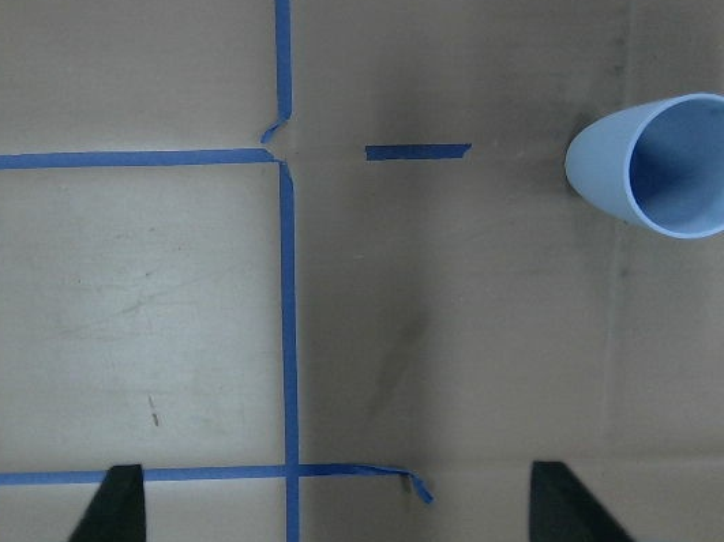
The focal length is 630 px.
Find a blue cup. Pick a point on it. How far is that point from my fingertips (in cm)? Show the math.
Where the fingertips would meet: pixel (340, 469), depth ≈ 16.0 cm
Blue cup: pixel (646, 165), depth ≈ 43.7 cm
Ahead = object depth - fingertip depth = 43.7 - 16.0 = 27.7 cm
Right of the fingertips ≈ 23.3 cm
Down from the fingertips ≈ -11.1 cm
Distance = sqrt(ahead^2 + right^2 + down^2) = sqrt(27.7^2 + 23.3^2 + (-11.1)^2) = 37.9 cm
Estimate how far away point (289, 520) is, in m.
0.493
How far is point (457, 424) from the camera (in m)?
0.481
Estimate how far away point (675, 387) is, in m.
0.478
